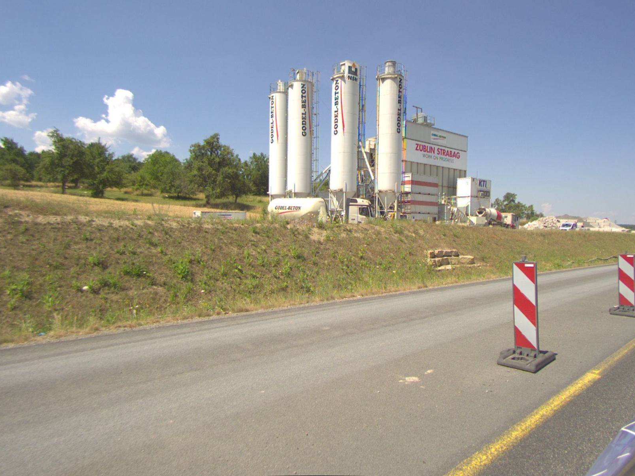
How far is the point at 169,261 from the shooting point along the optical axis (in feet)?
36.2

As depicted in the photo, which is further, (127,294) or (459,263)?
(459,263)

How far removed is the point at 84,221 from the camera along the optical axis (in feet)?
35.8

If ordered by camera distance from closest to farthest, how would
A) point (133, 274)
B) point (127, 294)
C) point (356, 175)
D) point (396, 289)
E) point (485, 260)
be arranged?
point (127, 294) < point (133, 274) < point (396, 289) < point (485, 260) < point (356, 175)

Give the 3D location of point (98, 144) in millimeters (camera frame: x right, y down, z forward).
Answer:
(-36385, -14986, 65346)

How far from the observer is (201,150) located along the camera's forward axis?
66726 millimetres

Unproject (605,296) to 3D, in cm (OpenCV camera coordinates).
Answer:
(725, 143, 993)

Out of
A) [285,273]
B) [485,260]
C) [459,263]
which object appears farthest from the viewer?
[485,260]

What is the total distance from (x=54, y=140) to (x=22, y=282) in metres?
70.0

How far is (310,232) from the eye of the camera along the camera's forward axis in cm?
1604

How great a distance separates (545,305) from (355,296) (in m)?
4.28

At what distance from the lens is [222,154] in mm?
67027

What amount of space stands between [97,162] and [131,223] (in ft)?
206

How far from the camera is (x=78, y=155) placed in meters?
63.6

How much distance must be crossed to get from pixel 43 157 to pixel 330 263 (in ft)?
230

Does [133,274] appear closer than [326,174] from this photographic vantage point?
Yes

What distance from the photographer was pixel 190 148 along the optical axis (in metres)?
67.1

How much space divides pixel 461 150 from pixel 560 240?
114ft

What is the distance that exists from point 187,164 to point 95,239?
5897 centimetres

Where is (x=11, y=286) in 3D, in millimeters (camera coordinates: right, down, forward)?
(-6336, 957, 8174)

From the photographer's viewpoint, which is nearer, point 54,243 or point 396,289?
point 54,243

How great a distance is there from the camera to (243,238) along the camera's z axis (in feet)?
44.9

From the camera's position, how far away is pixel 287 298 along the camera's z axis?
964 centimetres
